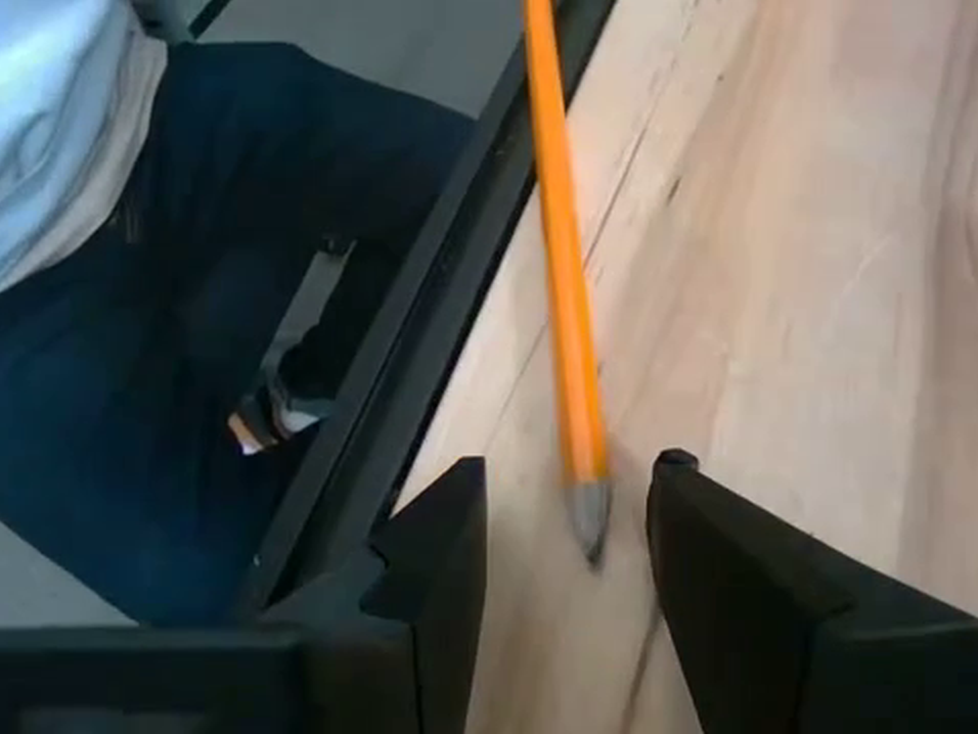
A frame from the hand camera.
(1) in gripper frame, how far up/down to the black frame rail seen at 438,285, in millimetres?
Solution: 22 millimetres up
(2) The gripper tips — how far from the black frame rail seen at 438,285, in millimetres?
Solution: About 57 millimetres
